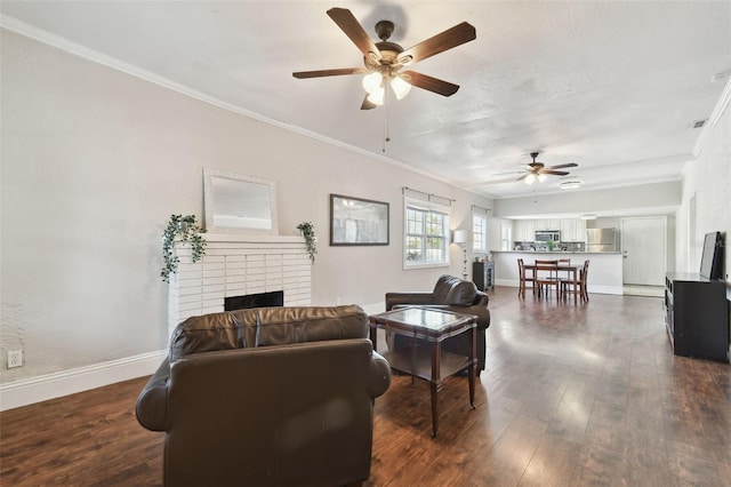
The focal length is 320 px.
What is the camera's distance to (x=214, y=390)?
122 cm

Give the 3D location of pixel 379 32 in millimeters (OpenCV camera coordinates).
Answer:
(100, -1480, 2242)

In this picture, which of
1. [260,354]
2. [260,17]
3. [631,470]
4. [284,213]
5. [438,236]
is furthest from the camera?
[438,236]

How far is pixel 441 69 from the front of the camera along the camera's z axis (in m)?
2.77

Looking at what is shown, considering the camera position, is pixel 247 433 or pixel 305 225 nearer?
pixel 247 433

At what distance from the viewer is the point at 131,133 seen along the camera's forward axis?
2.84 meters

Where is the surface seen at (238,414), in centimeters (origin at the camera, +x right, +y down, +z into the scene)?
(-50, 68, 126)

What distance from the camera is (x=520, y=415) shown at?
2.23 meters

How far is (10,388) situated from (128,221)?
142cm

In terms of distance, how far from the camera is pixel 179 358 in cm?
125

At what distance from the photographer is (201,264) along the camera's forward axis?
9.91 feet

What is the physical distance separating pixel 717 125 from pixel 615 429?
383 centimetres

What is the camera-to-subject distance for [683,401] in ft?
7.95

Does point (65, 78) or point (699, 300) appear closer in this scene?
point (65, 78)

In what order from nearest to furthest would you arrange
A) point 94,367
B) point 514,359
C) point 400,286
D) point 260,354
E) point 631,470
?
point 260,354 < point 631,470 < point 94,367 < point 514,359 < point 400,286

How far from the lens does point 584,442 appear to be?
1919 mm

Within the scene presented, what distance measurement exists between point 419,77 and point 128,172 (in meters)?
2.60

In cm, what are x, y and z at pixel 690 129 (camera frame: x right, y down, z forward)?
(414, -145, 407)

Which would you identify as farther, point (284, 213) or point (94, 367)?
point (284, 213)

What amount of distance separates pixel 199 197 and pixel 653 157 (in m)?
6.86

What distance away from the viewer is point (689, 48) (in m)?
2.44

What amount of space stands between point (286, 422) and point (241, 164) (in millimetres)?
2989

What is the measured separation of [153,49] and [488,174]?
5865mm
